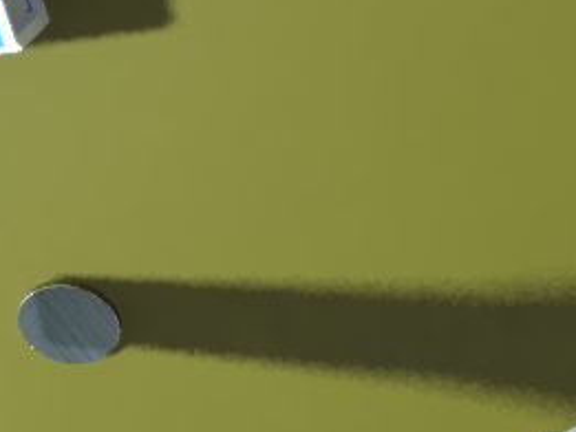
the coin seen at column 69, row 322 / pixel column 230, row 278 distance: 3 centimeters
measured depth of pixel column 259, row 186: 13 centimeters
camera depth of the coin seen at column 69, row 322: 15 centimeters
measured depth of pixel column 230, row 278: 14 centimeters
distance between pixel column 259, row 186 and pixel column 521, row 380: 7 centimeters
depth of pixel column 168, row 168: 13 centimeters
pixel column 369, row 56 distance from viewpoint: 12 centimeters
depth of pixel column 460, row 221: 13 centimeters
